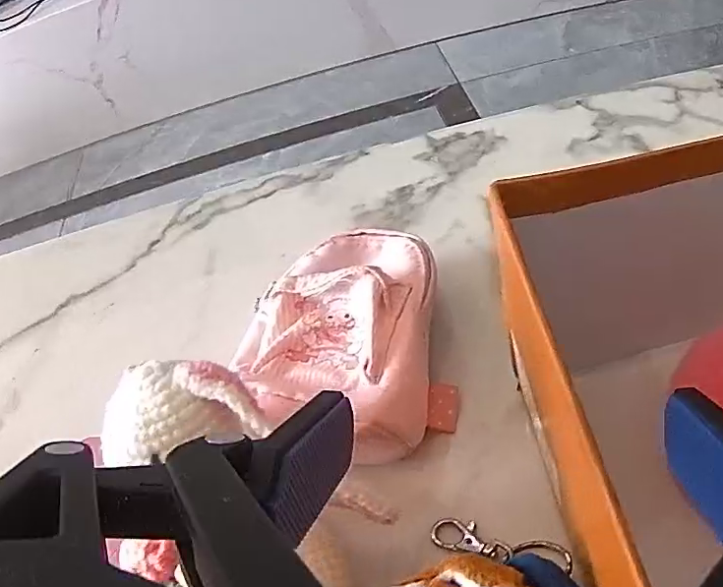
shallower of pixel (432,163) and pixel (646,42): pixel (432,163)
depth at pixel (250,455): 0.1 meters
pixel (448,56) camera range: 1.4 meters
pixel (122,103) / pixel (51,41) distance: 0.2 meters
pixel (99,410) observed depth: 0.4 meters
